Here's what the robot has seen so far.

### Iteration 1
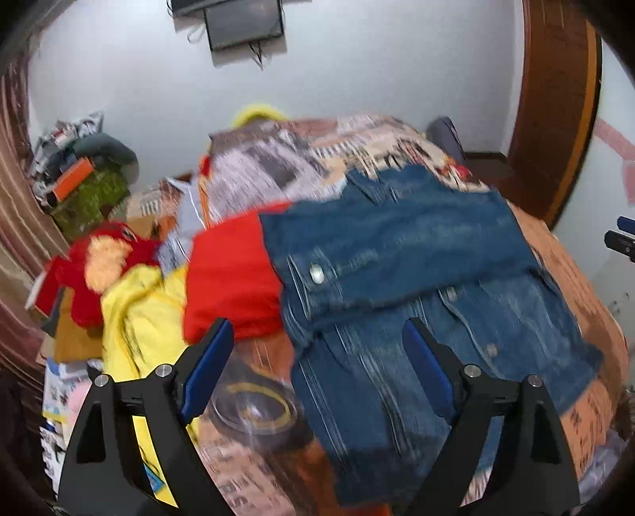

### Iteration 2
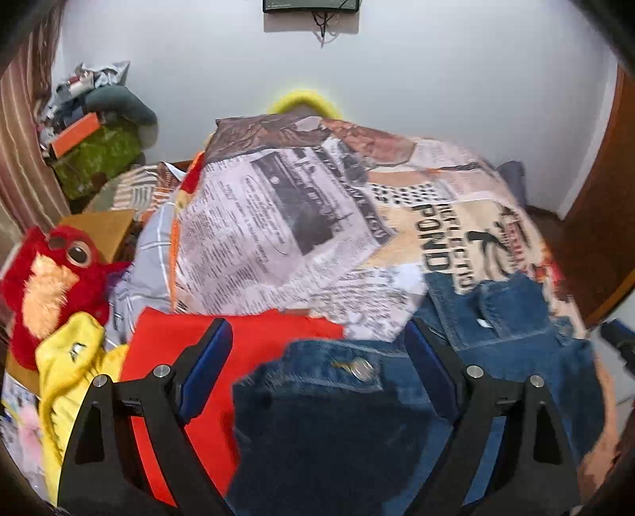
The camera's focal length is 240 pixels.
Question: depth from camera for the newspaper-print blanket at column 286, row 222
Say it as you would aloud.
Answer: thirty-two centimetres

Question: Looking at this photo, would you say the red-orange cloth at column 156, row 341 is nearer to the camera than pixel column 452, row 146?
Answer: yes

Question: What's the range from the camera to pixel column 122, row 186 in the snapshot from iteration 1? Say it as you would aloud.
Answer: one hundred nineteen centimetres

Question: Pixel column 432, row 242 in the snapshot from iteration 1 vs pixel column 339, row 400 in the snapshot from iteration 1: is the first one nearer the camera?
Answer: no

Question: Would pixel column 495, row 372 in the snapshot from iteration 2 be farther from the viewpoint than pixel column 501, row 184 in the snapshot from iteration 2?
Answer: no

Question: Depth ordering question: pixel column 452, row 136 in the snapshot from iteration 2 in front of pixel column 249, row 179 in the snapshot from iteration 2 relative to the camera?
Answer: no

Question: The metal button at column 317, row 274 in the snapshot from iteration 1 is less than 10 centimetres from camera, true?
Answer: no

